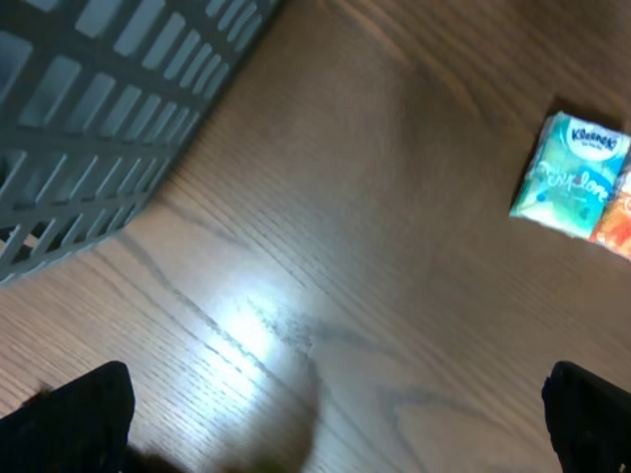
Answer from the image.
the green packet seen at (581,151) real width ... 5.5 cm
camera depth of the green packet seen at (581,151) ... 28.1 cm
